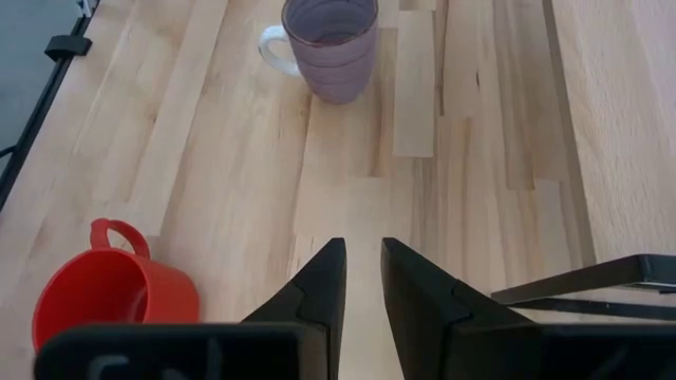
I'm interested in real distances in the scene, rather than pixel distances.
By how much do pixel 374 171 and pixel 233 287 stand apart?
0.179 meters

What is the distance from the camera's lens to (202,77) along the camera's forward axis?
42.1 cm

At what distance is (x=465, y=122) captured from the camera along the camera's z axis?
0.366 meters

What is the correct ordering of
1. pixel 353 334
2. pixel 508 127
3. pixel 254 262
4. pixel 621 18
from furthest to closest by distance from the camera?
1. pixel 508 127
2. pixel 254 262
3. pixel 353 334
4. pixel 621 18

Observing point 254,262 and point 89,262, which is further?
point 254,262

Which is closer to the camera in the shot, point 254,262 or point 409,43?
point 254,262

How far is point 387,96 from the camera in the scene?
387mm

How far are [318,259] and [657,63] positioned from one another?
24.4cm

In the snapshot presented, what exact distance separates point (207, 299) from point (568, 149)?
1.021 feet

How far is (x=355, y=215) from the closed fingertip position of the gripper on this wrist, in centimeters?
23.1

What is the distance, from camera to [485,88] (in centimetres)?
37.9

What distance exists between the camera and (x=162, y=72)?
1.413 feet

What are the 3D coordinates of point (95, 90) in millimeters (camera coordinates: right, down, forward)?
(-303, -129, 431)

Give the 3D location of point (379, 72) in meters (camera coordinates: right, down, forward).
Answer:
(0.052, -0.140, 0.400)

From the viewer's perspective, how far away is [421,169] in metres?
0.351

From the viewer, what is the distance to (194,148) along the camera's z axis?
0.385 meters

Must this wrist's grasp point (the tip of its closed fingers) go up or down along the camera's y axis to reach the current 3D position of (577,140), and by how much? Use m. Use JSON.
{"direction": "up", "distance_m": 0.047}

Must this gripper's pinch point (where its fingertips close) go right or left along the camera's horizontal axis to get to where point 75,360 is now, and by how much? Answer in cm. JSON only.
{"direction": "left", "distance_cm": 3.8}

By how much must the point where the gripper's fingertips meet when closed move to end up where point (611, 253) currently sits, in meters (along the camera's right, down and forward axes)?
(0.123, 0.011, 0.055)

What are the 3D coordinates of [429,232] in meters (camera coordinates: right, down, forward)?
(0.090, 0.039, 0.327)

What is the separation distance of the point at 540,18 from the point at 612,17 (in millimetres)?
225

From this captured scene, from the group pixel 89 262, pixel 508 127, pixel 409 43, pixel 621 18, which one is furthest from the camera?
pixel 409 43

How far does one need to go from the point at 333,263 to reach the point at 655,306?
1.140ft

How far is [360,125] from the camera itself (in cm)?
37.7

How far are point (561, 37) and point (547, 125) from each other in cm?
16.5

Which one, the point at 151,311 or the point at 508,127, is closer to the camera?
the point at 151,311

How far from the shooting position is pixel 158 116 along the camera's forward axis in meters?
0.406
